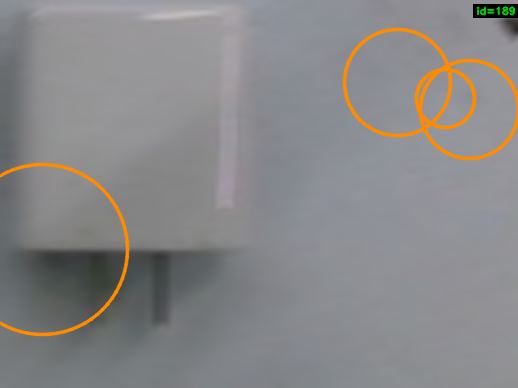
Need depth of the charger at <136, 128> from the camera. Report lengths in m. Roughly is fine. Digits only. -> 0.16
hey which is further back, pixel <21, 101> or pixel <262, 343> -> pixel <262, 343>
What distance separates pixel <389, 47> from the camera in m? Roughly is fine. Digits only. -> 0.20
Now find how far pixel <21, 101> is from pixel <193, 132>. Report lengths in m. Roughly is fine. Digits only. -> 0.03
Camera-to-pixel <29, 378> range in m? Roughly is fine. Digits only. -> 0.18
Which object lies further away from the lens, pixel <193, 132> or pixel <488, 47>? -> pixel <488, 47>
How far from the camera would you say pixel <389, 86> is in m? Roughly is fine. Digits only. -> 0.20
